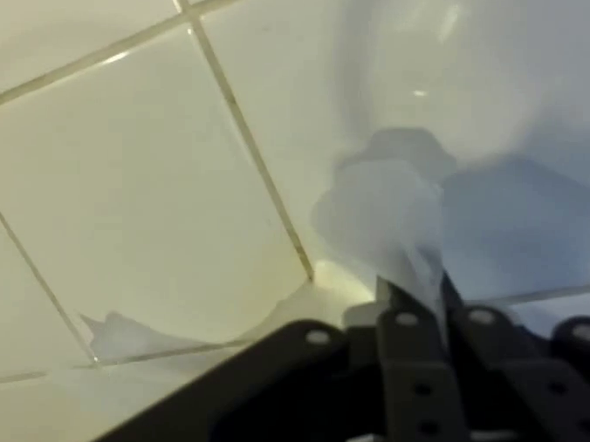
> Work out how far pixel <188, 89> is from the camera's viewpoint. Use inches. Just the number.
7.6
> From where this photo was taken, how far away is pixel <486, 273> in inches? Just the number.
7.6
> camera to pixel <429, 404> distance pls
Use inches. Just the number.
3.7
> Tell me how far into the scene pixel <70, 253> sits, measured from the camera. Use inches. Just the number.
9.6
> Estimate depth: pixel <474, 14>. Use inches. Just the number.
6.2
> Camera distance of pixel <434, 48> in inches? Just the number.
6.5
